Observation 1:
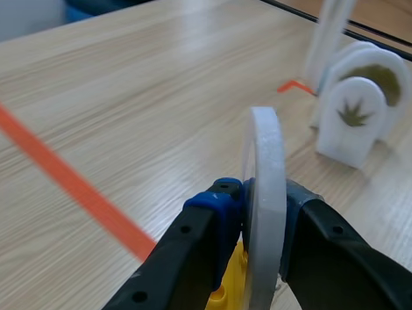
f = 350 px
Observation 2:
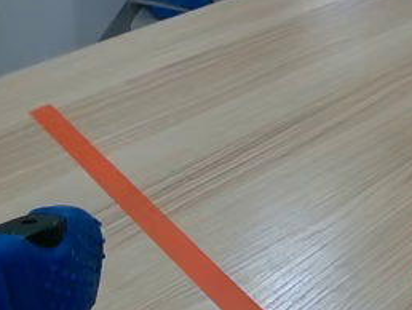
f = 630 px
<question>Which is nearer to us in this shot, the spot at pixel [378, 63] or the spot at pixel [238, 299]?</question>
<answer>spot at pixel [238, 299]</answer>
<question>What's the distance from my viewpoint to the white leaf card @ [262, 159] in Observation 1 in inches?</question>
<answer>4.0</answer>
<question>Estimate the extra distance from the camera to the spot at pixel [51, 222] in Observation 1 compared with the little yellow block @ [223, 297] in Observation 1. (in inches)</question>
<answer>5.7</answer>
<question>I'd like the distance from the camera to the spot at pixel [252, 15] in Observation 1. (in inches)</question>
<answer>25.0</answer>
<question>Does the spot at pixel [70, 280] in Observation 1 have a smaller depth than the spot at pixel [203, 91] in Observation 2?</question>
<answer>Yep</answer>
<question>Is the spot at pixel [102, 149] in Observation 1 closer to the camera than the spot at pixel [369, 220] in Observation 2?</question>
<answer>Yep</answer>
